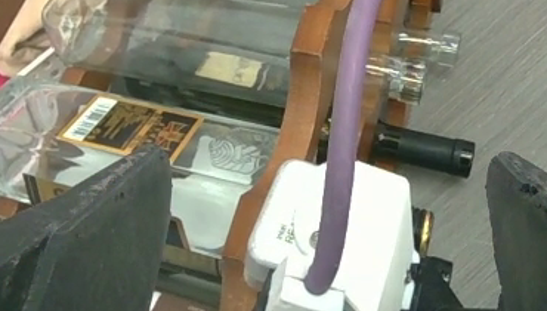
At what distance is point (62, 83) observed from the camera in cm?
41.9

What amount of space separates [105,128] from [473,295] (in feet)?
0.950

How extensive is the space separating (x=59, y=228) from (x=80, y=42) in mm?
383

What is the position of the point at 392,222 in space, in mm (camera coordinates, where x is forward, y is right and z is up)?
(205, 39, -21)

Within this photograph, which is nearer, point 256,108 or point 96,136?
point 96,136

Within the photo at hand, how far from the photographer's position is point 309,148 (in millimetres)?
293

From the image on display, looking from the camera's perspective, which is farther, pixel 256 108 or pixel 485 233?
pixel 485 233

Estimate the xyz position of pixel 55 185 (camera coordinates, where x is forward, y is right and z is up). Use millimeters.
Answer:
(391, -126, -16)

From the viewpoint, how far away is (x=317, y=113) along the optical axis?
29.3 cm

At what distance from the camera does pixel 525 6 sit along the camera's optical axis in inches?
21.95

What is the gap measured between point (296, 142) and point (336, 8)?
6.7 centimetres

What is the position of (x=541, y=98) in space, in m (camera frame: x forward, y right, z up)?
(0.520, 0.228, 0.048)

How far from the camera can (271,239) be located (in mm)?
202

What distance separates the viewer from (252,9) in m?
0.423

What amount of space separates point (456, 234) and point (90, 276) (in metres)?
0.428

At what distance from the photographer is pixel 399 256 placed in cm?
21.3

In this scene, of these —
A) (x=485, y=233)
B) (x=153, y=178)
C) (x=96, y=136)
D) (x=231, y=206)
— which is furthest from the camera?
(x=485, y=233)

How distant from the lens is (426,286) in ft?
0.814

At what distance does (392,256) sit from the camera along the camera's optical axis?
20.2cm

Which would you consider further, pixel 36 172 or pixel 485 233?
pixel 485 233

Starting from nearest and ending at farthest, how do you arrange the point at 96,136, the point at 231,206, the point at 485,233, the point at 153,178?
the point at 153,178
the point at 231,206
the point at 96,136
the point at 485,233

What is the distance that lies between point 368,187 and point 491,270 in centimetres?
30.7

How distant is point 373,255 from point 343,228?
0.98 inches
